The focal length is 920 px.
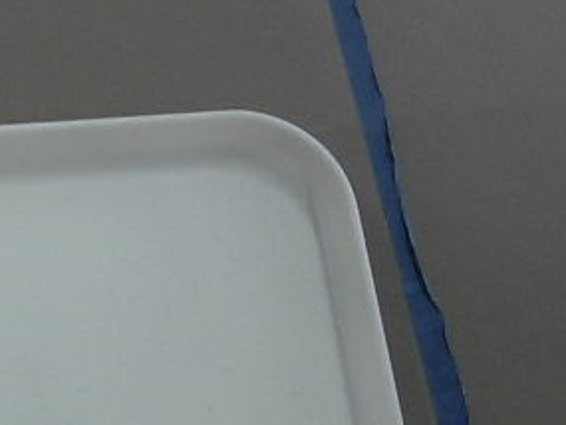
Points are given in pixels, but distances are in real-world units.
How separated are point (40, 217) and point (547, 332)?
156mm

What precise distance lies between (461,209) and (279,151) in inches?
2.39

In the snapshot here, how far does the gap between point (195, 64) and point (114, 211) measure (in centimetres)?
6.0

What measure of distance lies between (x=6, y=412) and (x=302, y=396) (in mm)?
83

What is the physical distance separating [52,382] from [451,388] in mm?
115

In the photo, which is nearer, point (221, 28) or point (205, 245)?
point (205, 245)

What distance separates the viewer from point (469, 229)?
29.9 centimetres

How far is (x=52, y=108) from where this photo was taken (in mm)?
287

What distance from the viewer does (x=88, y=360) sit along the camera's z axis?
258 millimetres

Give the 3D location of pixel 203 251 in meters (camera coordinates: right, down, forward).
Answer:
(-0.024, 0.012, 0.277)

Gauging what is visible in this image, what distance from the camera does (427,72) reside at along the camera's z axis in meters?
0.318

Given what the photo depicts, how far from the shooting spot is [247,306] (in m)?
0.273

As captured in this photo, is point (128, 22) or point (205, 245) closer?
point (205, 245)

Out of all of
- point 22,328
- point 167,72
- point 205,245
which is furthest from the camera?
point 167,72

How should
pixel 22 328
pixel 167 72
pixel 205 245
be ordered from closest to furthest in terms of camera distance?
pixel 22 328 → pixel 205 245 → pixel 167 72

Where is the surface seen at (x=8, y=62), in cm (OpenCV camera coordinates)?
(-8.8, -4.9, 29.0)

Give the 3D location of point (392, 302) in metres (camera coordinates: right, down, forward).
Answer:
(0.032, 0.027, 0.285)

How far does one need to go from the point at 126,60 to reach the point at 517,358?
15.2 centimetres

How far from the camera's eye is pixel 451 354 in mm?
282

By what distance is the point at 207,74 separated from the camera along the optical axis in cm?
30.2

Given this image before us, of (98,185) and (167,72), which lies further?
(167,72)

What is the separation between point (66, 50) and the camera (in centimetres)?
29.5

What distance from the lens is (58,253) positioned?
10.55 inches
